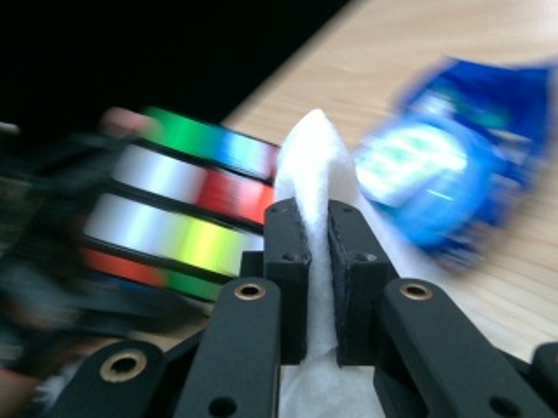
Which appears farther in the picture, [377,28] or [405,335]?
[377,28]

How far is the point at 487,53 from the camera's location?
1.091 ft

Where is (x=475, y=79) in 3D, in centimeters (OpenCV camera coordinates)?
(14.4, -9.5, 27.7)

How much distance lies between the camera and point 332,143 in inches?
4.52

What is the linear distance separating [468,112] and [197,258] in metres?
0.221

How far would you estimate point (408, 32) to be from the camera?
0.440 metres

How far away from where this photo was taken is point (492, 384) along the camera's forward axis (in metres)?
0.049

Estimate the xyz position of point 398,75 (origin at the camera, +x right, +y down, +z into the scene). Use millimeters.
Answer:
(122, -136, 387)

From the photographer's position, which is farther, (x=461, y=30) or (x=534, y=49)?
(x=461, y=30)

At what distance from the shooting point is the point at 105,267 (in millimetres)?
160

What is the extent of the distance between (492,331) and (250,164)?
14.1 cm

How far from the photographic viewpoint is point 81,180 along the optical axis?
17.1 centimetres

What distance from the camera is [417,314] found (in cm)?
6.4

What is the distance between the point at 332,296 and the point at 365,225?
0.061 ft

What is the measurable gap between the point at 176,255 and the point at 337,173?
81 mm

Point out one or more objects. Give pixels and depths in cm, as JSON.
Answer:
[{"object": "white cloth", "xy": [311, 175], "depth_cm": 10.7}, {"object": "cube", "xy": [178, 216], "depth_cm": 16.6}, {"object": "blue snack bag", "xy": [455, 164], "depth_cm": 23.3}]

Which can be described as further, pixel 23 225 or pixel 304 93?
pixel 304 93

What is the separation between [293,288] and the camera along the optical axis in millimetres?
78
